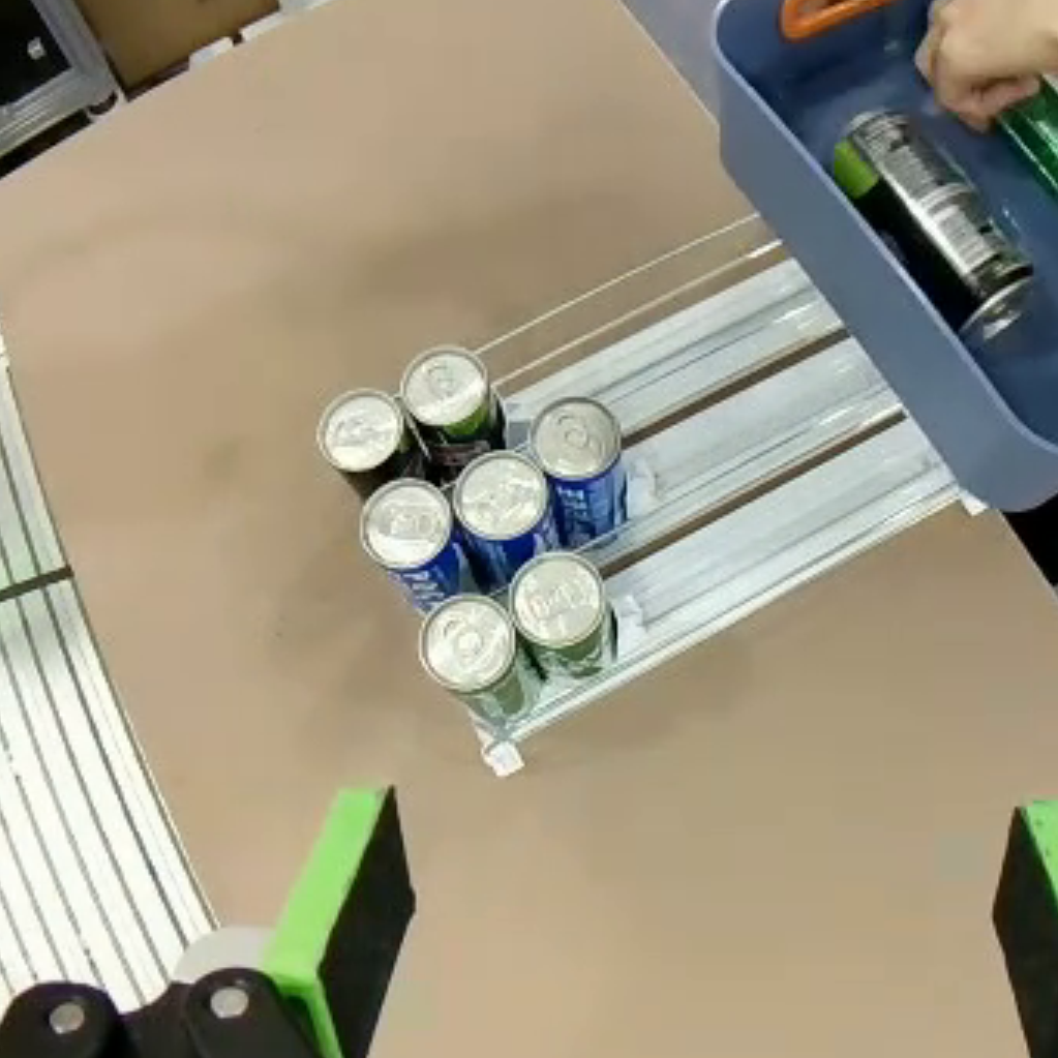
- Hey, how wide's the Pepsi can at pixel [578, 439]? Round it.
- 4 cm
- What's the camera depth reading for the Pepsi can at pixel [578, 439]? Round it.
- 62 cm
